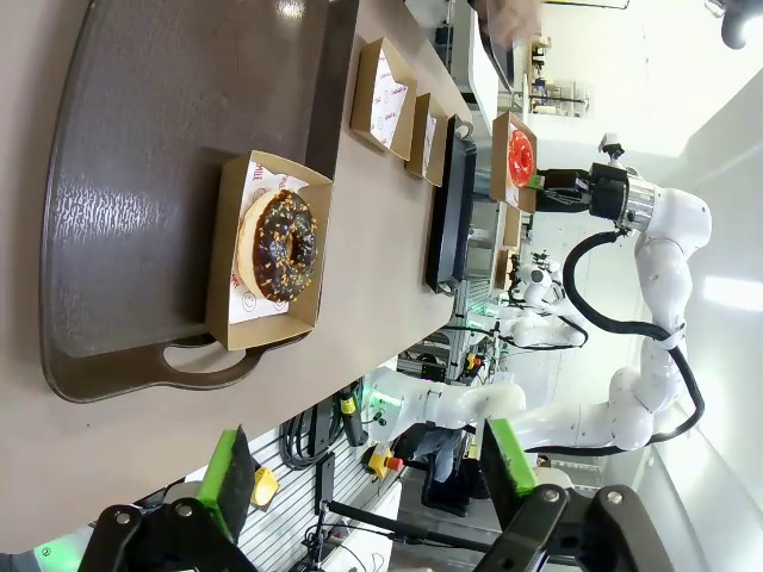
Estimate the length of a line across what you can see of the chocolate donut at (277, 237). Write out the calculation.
Physical size ≈ 9.0 cm
Opposite edges: (274, 302), (279, 191)
Size in pixels = √((279 − 274)² + (302 − 191)²) = 111 px
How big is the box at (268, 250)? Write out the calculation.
Physical size ≈ 15.1 cm
Opposite edges: (258, 345), (279, 157)
Size in pixels = √((279 − 258)² + (345 − 157)²) = 189 px
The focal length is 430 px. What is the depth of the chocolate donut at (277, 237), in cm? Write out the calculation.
Distance = focal length × physical size / size in pixels = 430 × 9.0 / 111 = 34.9 cm
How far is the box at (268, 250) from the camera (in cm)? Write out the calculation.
Distance = focal length × physical size / size in pixels = 430 × 15.1 / 189 = 34.4 cm
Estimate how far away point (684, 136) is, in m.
3.80
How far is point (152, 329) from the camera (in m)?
0.26
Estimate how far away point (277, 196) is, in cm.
32.4
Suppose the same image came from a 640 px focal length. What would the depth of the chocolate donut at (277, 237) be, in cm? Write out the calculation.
Distance = focal length × physical size / size in pixels = 640 × 9.0 / 111 = 51.9 cm
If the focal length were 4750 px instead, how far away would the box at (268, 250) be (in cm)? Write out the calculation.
Distance = focal length × physical size / size in pixels = 4750 × 15.1 / 189 = 379.5 cm
